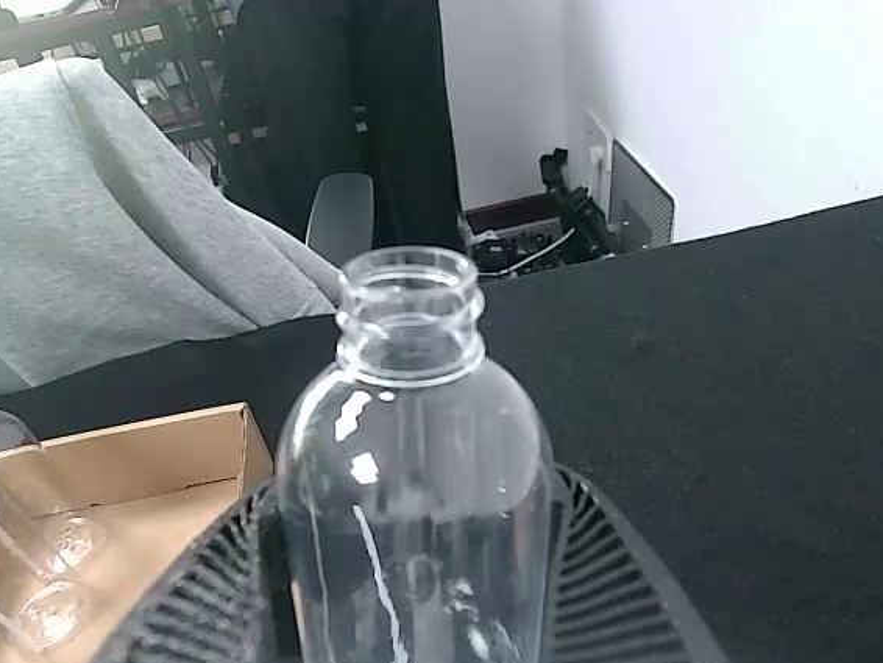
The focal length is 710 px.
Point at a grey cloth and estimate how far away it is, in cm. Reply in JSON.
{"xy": [94, 250], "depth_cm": 40.5}
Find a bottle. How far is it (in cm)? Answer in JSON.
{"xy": [417, 476], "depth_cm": 10.2}
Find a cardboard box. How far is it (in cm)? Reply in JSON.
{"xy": [156, 479], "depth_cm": 39.7}
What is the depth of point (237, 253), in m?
0.427
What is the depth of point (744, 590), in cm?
29.3
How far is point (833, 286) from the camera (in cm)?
40.8
